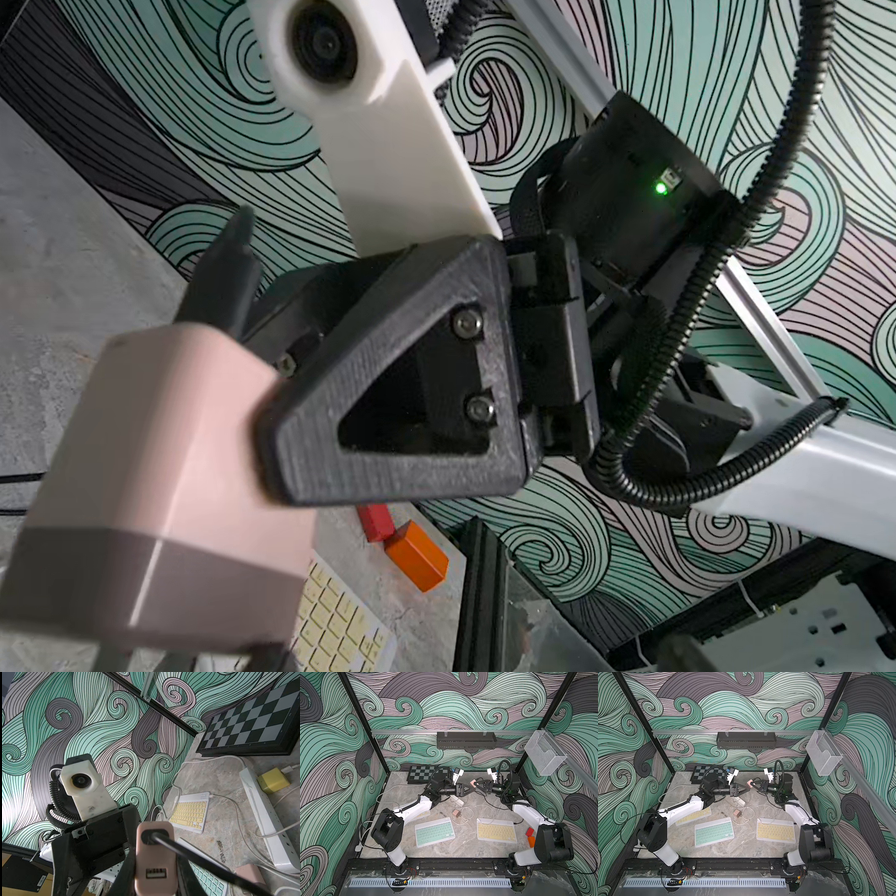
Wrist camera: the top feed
Question: Q: fingertip offset to the pink adapter near column 162, row 471 in gripper frame?
a. right by 0.044 meters, up by 0.036 meters, forward by 0.002 meters b. right by 0.044 meters, down by 0.036 meters, forward by 0.002 meters c. left by 0.044 meters, down by 0.036 meters, forward by 0.002 meters d. left by 0.044 meters, up by 0.036 meters, forward by 0.002 meters
Answer: d

